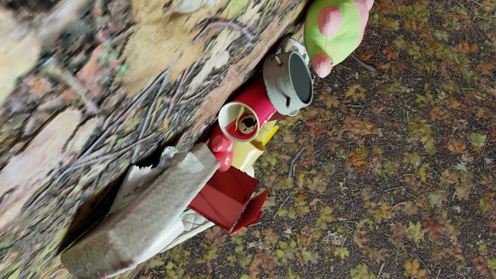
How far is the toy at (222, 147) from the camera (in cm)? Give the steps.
Edge pixels: (213, 126), (230, 166)
True size ≈ 7.6 cm
Apparent size = sqrt((230 - 213)^2 + (166 - 126)^2) = 43 px
Focal length ≈ 360 px
Depth = focal length * true size / apparent size = 360 * 7.6 / 43 = 63.6 cm
